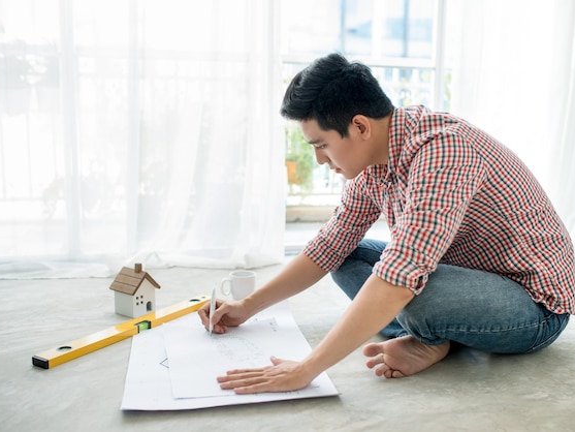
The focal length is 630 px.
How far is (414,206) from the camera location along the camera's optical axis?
1.14 meters

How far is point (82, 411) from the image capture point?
1.19m

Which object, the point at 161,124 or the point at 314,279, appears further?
the point at 161,124

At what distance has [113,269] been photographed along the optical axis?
7.62 ft

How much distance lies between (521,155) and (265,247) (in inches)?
50.9

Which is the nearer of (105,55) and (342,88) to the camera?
(342,88)

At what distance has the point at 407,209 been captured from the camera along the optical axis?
45.9 inches

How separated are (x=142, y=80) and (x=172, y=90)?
117mm

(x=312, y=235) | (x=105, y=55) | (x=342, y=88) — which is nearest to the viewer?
(x=342, y=88)

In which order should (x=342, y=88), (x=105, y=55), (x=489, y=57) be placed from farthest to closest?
1. (x=489, y=57)
2. (x=105, y=55)
3. (x=342, y=88)

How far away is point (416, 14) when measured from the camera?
279 centimetres

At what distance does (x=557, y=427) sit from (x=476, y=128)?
60cm

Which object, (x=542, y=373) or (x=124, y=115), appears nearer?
(x=542, y=373)

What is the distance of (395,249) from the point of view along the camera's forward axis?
3.72 feet

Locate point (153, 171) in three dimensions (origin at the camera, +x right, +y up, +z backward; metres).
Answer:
(-0.52, 0.18, -2.45)

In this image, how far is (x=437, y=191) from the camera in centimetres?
114

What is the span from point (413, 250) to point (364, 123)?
0.29m

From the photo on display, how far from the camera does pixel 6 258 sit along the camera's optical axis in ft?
7.85

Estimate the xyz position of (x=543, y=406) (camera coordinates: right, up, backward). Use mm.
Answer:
(499, -371, -1216)

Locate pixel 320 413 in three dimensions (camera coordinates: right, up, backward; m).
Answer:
(0.06, -0.37, -1.17)

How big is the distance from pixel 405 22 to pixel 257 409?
2108mm

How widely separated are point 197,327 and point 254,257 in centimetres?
94

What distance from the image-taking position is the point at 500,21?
9.09 ft
